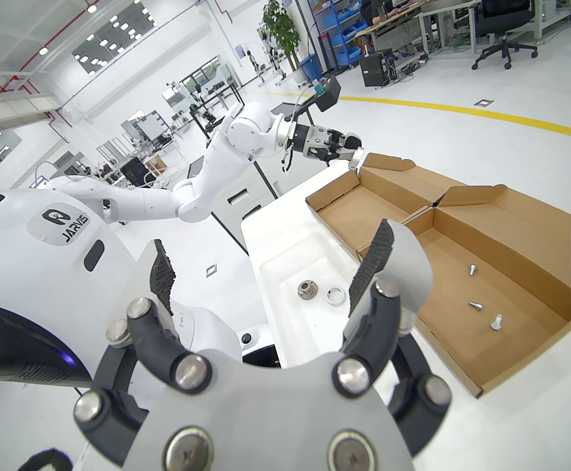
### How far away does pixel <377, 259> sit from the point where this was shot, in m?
It's about 0.088 m away.

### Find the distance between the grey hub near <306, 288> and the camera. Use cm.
Somewhere near 56.2 cm.

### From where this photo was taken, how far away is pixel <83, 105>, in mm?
Estimated at 5125 mm.

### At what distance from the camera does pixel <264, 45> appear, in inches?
I'd estimate 186.6 in.

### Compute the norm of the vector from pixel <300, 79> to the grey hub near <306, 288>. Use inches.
The distance is about 208.4 in.

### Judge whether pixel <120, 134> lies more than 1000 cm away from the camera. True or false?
false

